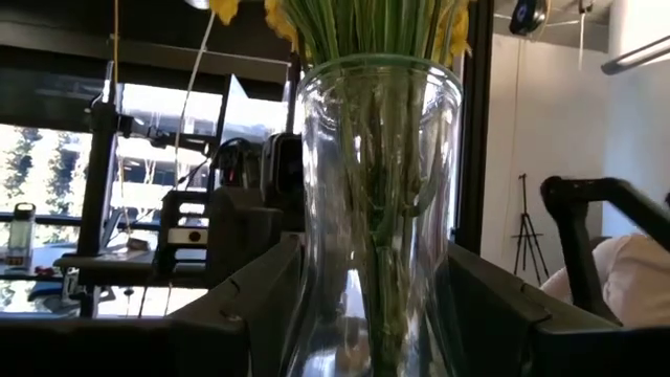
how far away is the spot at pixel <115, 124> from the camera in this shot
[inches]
About 35.2 inches.
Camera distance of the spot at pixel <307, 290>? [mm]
About 90 millimetres.
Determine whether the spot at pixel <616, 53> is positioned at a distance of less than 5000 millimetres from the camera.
Yes.
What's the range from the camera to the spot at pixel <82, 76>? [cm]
About 303.8 centimetres.
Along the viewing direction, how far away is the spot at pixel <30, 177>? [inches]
About 115.2 inches.
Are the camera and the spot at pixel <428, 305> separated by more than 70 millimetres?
Yes.
